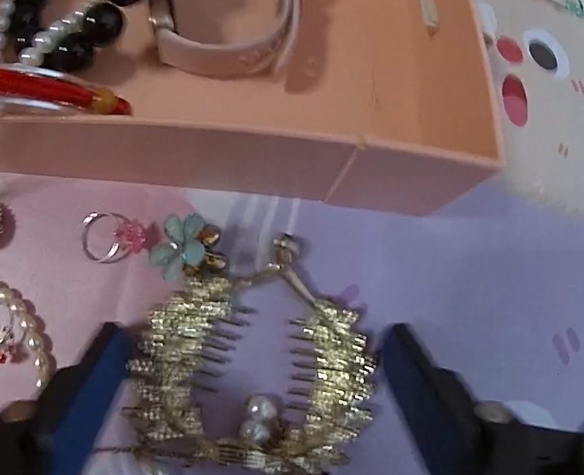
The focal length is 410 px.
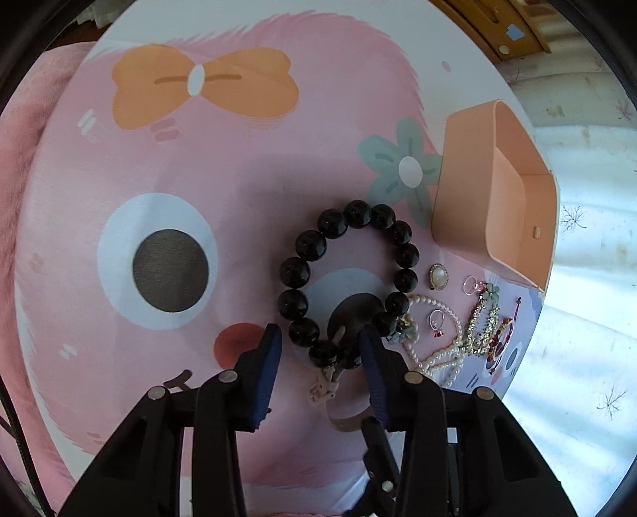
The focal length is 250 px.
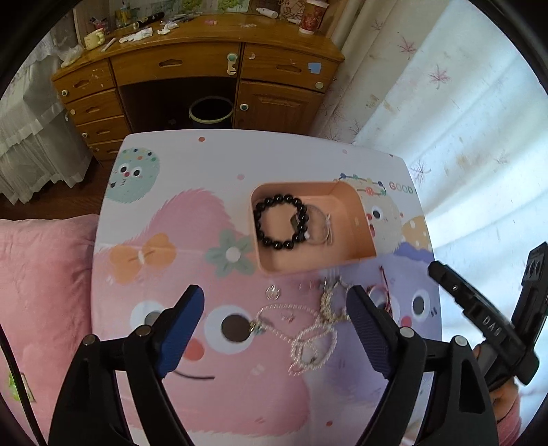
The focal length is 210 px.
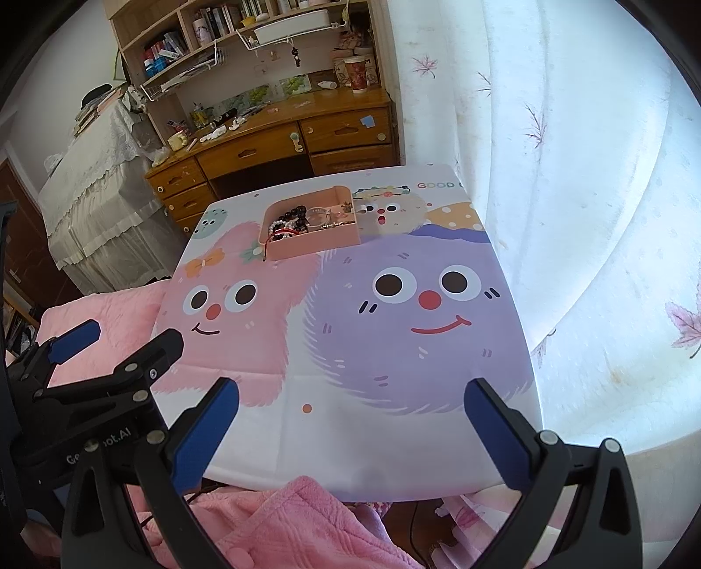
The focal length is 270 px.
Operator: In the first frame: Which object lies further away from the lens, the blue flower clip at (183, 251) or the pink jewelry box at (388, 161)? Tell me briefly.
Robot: I'd go with the blue flower clip.
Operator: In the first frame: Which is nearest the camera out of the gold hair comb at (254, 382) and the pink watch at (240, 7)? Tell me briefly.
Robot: It looks like the gold hair comb is nearer.
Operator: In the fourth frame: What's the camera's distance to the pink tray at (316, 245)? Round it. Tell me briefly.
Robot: Somewhere near 18 inches.
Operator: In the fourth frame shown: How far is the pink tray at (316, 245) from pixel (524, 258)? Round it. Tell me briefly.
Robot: Somewhere around 13 inches.
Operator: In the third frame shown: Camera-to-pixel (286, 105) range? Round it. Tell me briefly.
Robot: It's roughly 29 inches from the lens.
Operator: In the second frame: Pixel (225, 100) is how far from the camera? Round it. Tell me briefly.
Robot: I'd say 4 inches.
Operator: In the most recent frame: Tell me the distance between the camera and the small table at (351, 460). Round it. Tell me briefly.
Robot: It's 11 inches away.
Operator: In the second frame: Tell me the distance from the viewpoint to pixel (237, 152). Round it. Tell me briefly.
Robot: Maybe 4 inches.
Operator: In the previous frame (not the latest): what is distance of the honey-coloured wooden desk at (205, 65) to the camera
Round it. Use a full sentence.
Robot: The camera is 21 inches from the honey-coloured wooden desk at (205, 65).
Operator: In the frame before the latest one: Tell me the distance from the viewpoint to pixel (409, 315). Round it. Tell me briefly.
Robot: Looks like 13 inches.
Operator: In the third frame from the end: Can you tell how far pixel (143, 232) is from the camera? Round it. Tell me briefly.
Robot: 4 inches from the camera.
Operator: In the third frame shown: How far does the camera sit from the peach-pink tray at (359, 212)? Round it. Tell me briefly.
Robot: Estimated at 13 inches.
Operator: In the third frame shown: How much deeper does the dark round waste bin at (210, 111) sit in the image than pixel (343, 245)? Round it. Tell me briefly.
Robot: It's 25 inches deeper.
